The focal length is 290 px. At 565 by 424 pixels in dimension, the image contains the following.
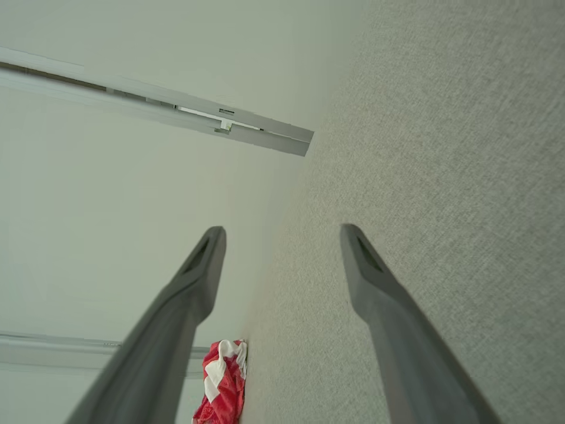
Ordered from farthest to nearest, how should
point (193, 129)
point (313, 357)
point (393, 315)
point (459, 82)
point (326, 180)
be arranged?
point (193, 129)
point (326, 180)
point (313, 357)
point (459, 82)
point (393, 315)

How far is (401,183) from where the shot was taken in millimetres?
214

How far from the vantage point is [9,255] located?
88.2cm

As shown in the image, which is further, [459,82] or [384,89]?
[384,89]

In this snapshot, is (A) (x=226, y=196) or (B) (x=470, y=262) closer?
(B) (x=470, y=262)

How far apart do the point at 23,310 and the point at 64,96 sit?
888 millimetres

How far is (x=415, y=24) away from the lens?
0.233 metres

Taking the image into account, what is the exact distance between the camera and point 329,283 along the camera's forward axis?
0.929 feet

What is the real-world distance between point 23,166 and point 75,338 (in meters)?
0.806

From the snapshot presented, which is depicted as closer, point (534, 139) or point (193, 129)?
point (534, 139)

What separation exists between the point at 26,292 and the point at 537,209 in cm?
136.2

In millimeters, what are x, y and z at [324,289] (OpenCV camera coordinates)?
(42, 77, 291)

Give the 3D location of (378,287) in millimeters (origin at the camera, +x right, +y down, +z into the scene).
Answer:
(26, 21, 81)

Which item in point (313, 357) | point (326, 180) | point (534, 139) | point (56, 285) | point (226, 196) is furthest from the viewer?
point (56, 285)

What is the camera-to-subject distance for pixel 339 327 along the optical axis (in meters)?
0.256

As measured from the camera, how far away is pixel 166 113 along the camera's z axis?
0.688 meters

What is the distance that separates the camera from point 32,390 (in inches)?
46.09

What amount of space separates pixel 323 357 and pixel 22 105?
0.830 metres

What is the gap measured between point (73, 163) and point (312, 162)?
26.50 inches

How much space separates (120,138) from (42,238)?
1.488 feet

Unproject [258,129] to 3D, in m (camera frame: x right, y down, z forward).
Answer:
(-0.059, -0.208, 0.737)

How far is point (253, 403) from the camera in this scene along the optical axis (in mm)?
451

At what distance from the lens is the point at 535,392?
0.397 ft
